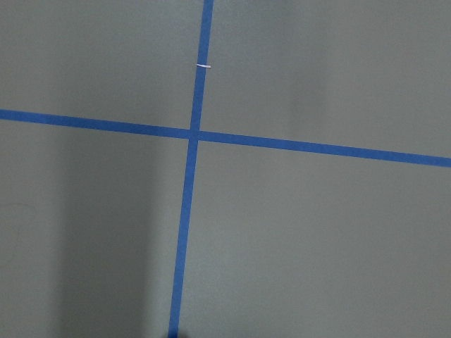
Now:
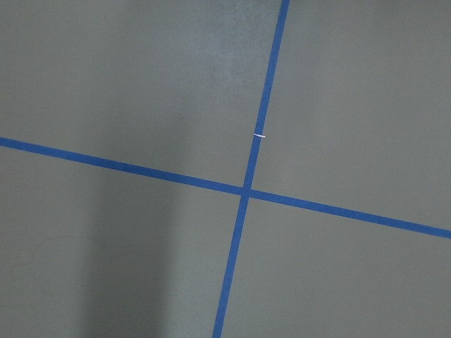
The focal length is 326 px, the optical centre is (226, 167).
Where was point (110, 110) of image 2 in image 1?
[22, 52]
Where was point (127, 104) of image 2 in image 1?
[42, 43]
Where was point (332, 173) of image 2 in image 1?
[294, 103]
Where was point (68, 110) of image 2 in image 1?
out of view
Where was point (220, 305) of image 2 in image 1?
[178, 265]
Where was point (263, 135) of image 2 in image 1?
[208, 65]
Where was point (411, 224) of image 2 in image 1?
[390, 154]
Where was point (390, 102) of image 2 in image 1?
[358, 11]
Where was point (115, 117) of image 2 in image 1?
[30, 60]
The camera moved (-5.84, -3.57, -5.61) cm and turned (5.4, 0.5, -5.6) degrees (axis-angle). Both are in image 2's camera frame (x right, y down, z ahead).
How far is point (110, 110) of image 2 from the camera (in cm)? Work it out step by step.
Same point in image 1: (22, 52)
Lens distortion: small
With the camera's turn undone = (22, 52) rotated by (-5.4, -0.5, 5.6) degrees = (35, 66)
Parallax in x = 35 − 110 = -75 px
Pixels from centre = 35 − 226 = -191 px
Depth = (focal length × move right − pixels from centre × move ahead) / parallax = (326 × (-5.84) − (-191) × (-5.61)) / (-75) = (-1903.84 − 1071.51) / (-75) = -2975.35 / (-75) = 39.7 cm
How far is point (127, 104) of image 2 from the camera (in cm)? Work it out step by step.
Same point in image 1: (42, 43)
Lens distortion: small
With the camera's turn undone = (42, 43) rotated by (-5.4, -0.5, 5.6) degrees = (56, 60)
Parallax in x = 56 − 127 = -71 px
Pixels from centre = 56 − 226 = -170 px
Depth = (focal length × move right − pixels from centre × move ahead) / parallax = (326 × (-5.84) − (-170) × (-5.61)) / (-71) = (-1903.84 − 953.7) / (-71) = -2857.54 / (-71) = 40.2 cm
